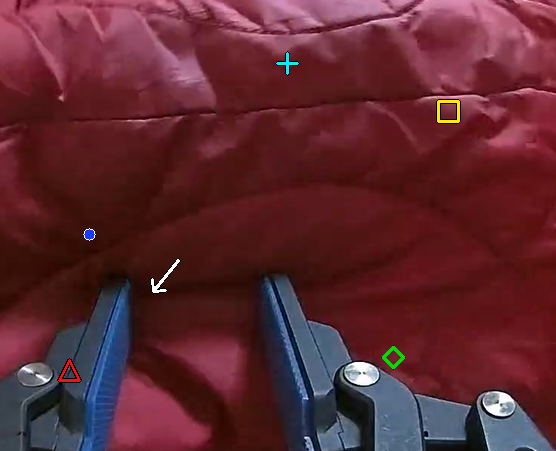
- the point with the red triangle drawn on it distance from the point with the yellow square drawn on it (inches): 4
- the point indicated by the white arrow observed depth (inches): 5
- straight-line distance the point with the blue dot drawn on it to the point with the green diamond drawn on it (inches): 3
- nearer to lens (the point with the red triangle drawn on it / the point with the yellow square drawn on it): point with the red triangle drawn on it
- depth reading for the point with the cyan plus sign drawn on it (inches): 4
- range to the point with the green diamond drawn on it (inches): 5
